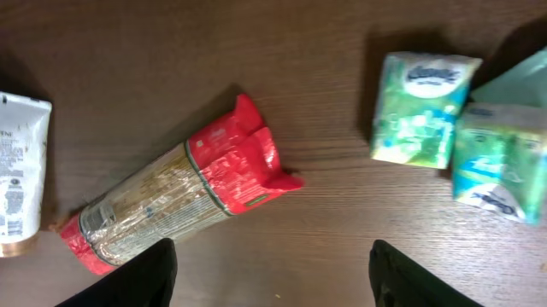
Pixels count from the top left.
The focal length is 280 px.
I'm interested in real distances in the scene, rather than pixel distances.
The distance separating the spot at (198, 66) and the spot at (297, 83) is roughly 3.5 inches.
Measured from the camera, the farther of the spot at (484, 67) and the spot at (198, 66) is the spot at (198, 66).
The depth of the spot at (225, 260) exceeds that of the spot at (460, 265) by 2.8 inches.
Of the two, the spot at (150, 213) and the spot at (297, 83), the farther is the spot at (150, 213).
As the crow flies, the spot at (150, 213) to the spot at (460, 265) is 11.5 inches.
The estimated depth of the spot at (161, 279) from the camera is 3.3 inches.
